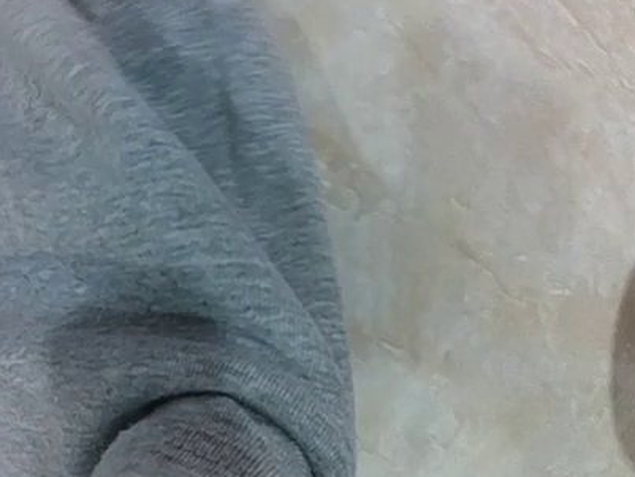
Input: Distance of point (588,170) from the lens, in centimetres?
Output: 29
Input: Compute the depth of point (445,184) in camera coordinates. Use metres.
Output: 0.27
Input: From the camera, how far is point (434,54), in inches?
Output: 11
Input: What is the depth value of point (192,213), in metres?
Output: 0.20
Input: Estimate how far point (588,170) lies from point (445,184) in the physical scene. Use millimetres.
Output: 101
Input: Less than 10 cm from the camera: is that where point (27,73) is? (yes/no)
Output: No
